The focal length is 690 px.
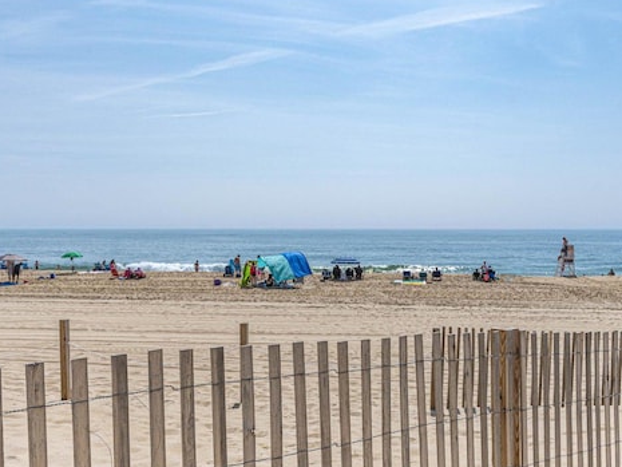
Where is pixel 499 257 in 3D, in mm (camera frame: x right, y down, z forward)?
(20488, 2649, 76028)

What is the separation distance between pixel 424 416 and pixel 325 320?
14380mm

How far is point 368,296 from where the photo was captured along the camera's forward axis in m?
25.5

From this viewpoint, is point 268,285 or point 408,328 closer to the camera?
point 408,328

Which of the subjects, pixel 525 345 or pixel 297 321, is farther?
pixel 297 321

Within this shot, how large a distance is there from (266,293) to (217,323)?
356 inches

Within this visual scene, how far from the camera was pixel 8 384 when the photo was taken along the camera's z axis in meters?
9.34

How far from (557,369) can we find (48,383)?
711 centimetres

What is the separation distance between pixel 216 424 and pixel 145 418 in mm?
4589

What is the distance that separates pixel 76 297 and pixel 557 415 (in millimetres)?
22299

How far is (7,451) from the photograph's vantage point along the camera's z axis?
6.11 metres

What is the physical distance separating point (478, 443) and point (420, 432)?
3739 millimetres

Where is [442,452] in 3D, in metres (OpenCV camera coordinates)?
(0.77, 1.29, 4.07)

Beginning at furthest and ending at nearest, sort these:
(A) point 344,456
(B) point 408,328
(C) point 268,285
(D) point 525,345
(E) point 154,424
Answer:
(C) point 268,285
(B) point 408,328
(D) point 525,345
(A) point 344,456
(E) point 154,424

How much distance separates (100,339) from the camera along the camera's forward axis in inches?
574

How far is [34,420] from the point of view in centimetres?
264

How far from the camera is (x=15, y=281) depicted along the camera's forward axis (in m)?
32.7

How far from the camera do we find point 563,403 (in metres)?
4.94

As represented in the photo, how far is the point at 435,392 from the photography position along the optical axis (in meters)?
4.06

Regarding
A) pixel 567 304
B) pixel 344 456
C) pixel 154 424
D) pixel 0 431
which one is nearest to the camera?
pixel 0 431

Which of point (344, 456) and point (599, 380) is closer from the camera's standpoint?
point (344, 456)

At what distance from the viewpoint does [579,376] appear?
5002 millimetres

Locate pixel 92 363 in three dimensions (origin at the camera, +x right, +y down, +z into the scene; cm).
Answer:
(-354, 211, 1109)
